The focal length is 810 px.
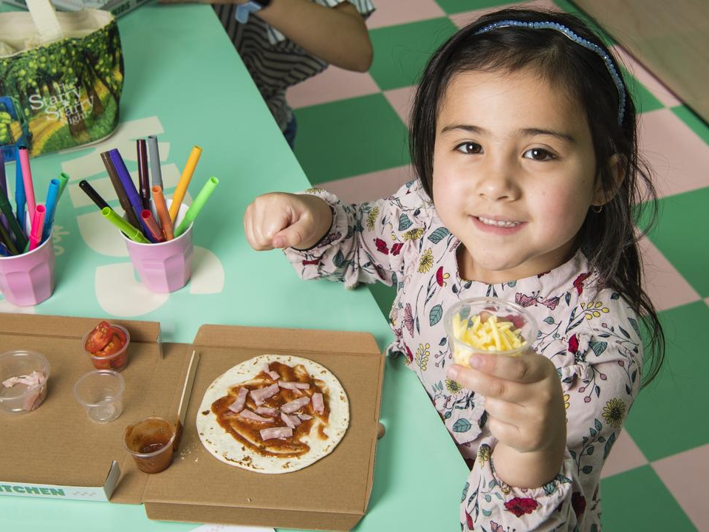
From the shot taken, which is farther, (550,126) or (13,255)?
(13,255)

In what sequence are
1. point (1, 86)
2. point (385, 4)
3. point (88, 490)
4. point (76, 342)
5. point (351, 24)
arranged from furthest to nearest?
point (385, 4) > point (351, 24) > point (1, 86) > point (76, 342) > point (88, 490)

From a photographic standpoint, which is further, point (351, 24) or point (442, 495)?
point (351, 24)

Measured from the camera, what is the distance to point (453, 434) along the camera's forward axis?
1144 mm

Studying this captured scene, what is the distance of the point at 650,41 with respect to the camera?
3.26 m

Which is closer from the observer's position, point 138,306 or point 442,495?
point 442,495

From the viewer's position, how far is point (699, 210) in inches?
106

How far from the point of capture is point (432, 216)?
1.29 meters

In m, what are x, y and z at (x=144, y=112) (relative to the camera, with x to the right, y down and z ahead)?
(-0.41, -0.30, 1.55)

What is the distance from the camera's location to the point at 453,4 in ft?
11.8

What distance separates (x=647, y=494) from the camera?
6.43 feet

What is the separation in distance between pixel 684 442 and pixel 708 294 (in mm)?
562

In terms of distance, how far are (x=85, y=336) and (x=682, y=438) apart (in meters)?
1.58

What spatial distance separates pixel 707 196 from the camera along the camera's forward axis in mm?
2760

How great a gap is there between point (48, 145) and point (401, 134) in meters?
1.73

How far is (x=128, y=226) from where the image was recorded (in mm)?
1127

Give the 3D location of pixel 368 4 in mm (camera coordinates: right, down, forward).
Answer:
(34, -628, 1941)

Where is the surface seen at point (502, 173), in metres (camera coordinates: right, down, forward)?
(0.18, -0.11, 0.97)

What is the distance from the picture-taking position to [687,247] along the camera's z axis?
258 cm

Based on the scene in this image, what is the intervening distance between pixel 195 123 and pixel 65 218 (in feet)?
1.07

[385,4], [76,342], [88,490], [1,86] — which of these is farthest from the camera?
[385,4]

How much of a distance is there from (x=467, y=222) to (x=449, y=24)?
8.58 feet

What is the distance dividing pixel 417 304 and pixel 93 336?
0.48 m
